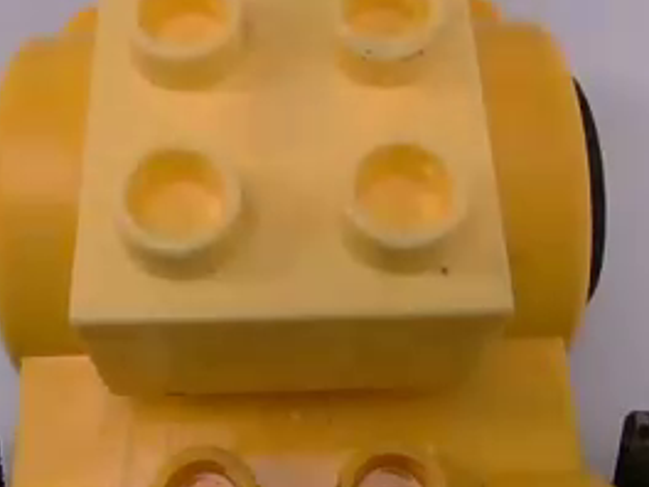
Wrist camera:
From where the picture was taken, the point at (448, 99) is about 3 in away.
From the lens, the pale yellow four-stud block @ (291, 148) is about 3 in away.
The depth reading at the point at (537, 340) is 4 in.
